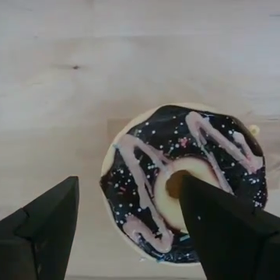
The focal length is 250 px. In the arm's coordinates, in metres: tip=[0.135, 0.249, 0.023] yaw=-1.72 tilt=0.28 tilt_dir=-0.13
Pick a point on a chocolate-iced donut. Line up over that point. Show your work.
Chocolate-iced donut: at (181, 183)
Where the gripper would land: (130, 180)
Offset right in the picture: about 0.020 m
Offset up in the picture: about 0.002 m
Picture right, in the arm's axes = (cos(yaw), sin(yaw)) = (cos(-1.72), sin(-1.72)) = (-0.149, -0.989)
Picture up, in the arm's axes = (-sin(yaw), cos(yaw)) = (0.989, -0.149)
Move = offset right * picture right + offset up * picture up = 0.020 * (-0.149, -0.989) + 0.002 * (0.989, -0.149) = (-0.001, -0.020) m
Goal = tip + move = (0.135, 0.249) + (-0.001, -0.020) = (0.134, 0.229) m
Length of the move = sqrt((-0.001)^2 + (-0.020)^2) = 0.02002 m
Lined up to begin with (within 0.02 m)? 0.02002 >= 0.02, so no
